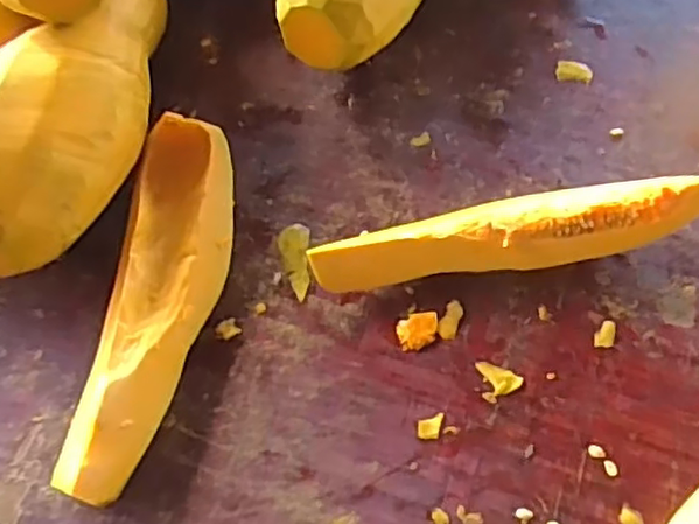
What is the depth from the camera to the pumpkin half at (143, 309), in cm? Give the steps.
Edges: (210, 123), (101, 505)
Physical size across the view ≈ 31.4 cm
Apparent size = √((210 - 101)² + (505 - 123)²) = 397 px
Focal length ≈ 740 px
Distance from the camera = focal length × physical size / apparent size = 740 × 31.4 / 397 = 58.5 cm
